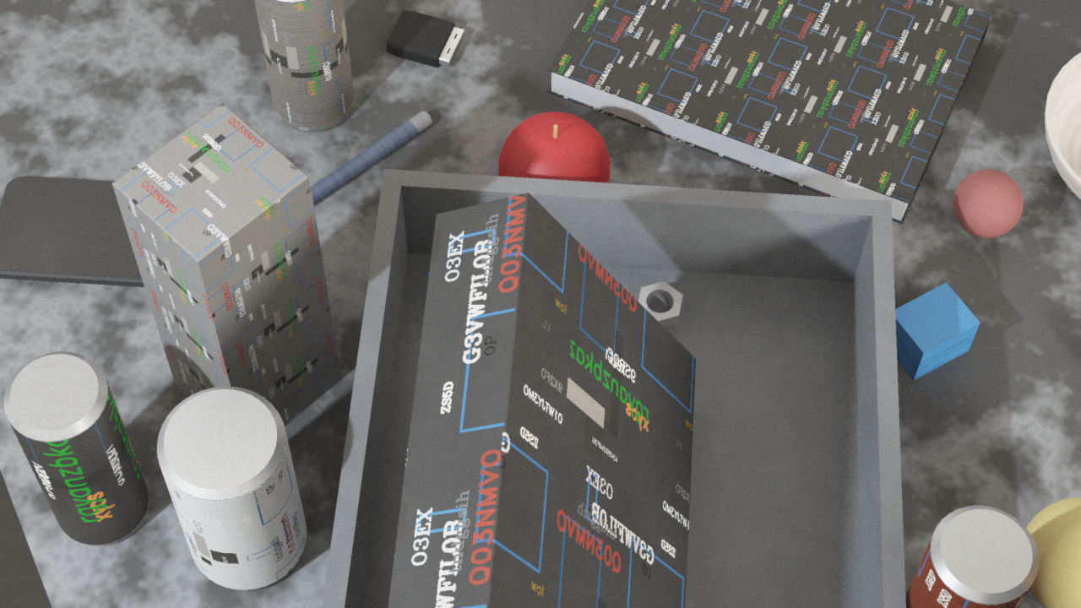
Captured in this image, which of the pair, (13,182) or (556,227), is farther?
(13,182)

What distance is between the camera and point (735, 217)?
1.10 m

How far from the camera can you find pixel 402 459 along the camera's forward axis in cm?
108.6

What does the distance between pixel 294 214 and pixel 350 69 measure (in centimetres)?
26.5

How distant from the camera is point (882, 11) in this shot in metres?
1.24

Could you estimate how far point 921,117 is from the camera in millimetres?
1197

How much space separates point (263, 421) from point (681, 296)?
0.29 m

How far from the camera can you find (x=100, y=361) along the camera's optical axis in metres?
1.12

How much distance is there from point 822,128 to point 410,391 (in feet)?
1.03

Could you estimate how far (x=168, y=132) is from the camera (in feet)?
3.98

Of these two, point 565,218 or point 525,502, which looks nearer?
point 525,502

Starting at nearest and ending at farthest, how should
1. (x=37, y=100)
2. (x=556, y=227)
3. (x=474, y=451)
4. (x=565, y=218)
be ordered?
(x=474, y=451) < (x=556, y=227) < (x=565, y=218) < (x=37, y=100)

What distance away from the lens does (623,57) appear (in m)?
1.22

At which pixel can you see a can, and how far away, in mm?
(233, 486), 944 mm

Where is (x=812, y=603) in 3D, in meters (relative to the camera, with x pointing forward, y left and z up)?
(1.041, -0.151, -0.167)

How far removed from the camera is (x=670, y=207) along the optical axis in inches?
43.34

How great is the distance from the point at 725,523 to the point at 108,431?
0.35 metres

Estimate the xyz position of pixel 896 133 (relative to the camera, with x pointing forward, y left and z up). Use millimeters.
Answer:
(1190, -227, 108)

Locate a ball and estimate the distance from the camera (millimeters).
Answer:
(987, 203), 1144 millimeters
